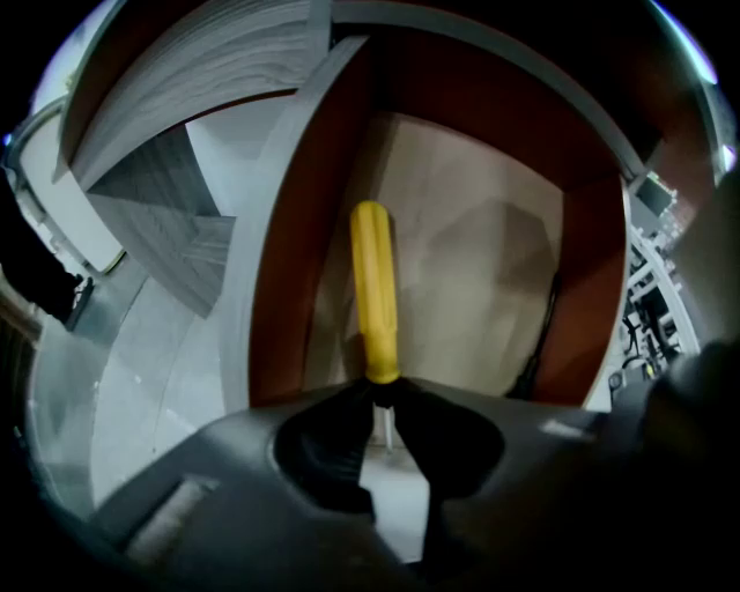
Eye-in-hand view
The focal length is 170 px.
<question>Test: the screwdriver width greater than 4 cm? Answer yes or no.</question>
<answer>no</answer>
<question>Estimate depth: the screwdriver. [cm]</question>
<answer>about 9.9 cm</answer>
